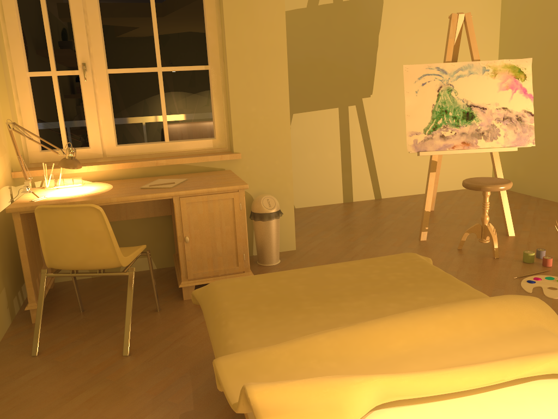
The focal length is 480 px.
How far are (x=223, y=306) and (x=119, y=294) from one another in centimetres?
153

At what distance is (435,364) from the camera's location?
4.97 feet

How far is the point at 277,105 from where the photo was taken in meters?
3.70

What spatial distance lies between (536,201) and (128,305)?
14.6 ft

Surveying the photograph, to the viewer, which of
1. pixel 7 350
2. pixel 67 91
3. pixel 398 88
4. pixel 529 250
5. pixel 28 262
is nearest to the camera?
pixel 7 350

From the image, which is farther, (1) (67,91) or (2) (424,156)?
(2) (424,156)

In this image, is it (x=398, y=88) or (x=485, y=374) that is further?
(x=398, y=88)

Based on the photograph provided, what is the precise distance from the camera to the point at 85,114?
3482 millimetres

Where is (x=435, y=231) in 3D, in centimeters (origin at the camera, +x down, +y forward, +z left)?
(19, 432, -140)

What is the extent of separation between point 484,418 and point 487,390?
133 millimetres

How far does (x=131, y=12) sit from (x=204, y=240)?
5.70 feet

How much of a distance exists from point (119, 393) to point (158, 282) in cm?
133

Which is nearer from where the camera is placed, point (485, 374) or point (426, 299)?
point (485, 374)

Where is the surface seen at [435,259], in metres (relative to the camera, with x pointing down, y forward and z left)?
(0.38, 3.61, -1.17)

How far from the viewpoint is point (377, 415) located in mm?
1346

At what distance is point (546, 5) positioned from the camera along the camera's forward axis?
4950 millimetres

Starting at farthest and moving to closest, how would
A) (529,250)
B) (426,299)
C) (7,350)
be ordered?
(529,250) > (7,350) > (426,299)

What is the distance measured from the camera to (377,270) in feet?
7.56

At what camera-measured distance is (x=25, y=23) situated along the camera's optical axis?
3.29m

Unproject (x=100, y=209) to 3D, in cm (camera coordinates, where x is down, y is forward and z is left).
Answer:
(0, 241, 89)

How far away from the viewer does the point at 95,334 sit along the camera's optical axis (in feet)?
8.97

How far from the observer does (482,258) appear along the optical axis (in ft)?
11.7

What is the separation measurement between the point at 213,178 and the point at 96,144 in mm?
947
